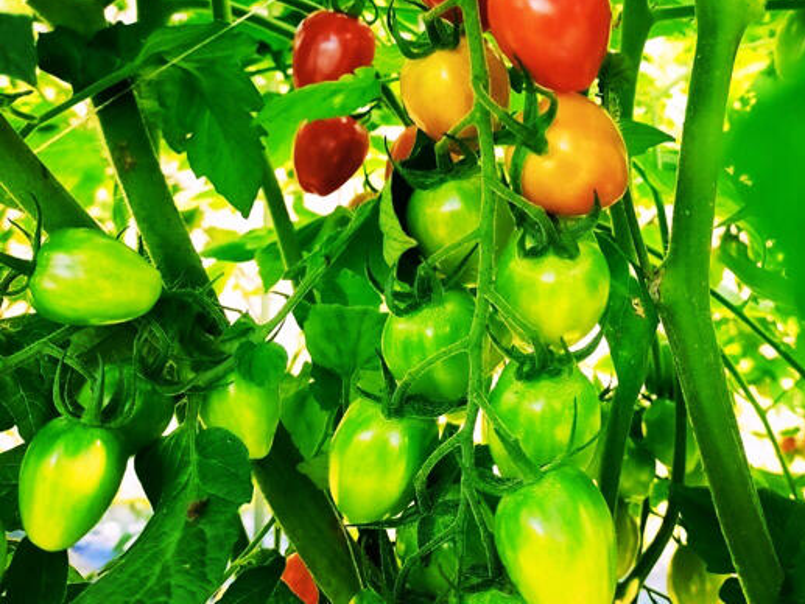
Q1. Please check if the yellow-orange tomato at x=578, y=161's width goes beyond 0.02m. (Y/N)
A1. Y

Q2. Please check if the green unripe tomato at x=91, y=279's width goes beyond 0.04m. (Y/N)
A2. N

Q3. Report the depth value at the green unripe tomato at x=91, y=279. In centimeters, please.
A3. Approximately 46.0cm

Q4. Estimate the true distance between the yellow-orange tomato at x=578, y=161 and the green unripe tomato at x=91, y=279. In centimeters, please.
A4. Approximately 14.5cm

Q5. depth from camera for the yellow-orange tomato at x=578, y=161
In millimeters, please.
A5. Approximately 436mm

